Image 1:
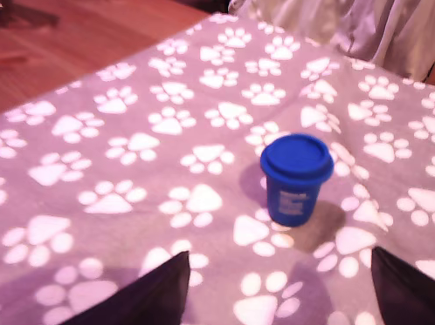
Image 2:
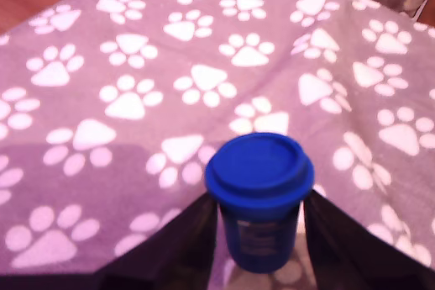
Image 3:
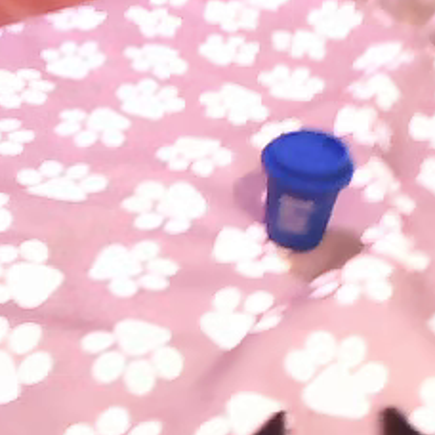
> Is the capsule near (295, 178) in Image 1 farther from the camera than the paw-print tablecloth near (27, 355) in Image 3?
no
